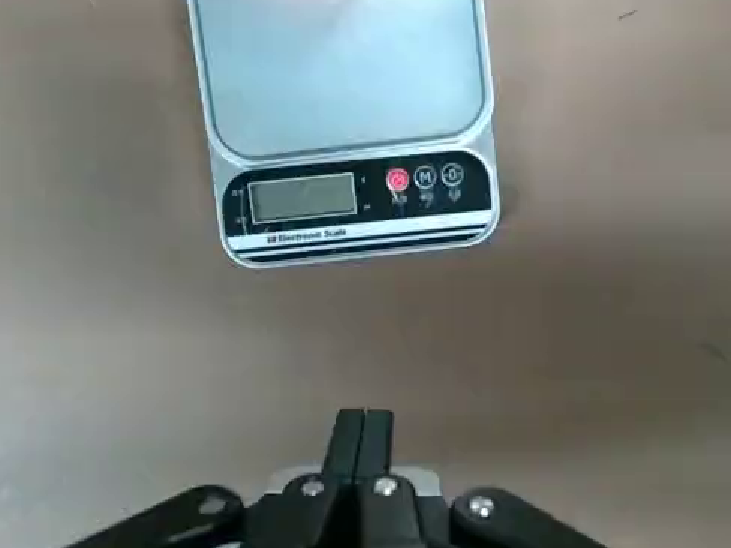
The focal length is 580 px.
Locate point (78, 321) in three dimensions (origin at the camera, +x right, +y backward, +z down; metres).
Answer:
(-0.158, -0.330, 0.026)

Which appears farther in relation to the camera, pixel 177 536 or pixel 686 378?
pixel 686 378

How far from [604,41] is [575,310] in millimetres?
155

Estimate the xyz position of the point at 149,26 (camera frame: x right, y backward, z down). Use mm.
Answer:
(-116, -312, -133)

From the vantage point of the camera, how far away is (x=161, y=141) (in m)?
0.32

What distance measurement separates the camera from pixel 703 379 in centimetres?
34.2

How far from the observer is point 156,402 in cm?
33.6

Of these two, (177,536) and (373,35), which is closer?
(177,536)

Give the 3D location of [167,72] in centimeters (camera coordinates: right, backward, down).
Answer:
(-10.7, -31.5, -10.9)

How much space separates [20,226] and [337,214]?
0.17 m

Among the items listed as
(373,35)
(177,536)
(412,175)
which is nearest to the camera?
(177,536)

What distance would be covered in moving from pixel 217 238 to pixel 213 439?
0.376 ft

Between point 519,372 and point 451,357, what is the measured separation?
0.135 ft

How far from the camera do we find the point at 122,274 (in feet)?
1.07

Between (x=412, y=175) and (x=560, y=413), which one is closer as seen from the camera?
(x=412, y=175)

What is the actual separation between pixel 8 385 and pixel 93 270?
0.264ft

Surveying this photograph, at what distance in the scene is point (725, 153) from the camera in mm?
326

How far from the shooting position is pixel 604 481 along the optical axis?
1.142 ft

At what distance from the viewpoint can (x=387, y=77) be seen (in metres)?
0.28

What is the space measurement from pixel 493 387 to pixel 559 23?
212mm

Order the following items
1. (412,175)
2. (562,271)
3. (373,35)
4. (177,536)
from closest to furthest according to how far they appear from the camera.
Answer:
(177,536), (373,35), (412,175), (562,271)

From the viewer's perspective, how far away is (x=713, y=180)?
12.90 inches

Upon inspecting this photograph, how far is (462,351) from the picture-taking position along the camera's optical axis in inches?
13.25
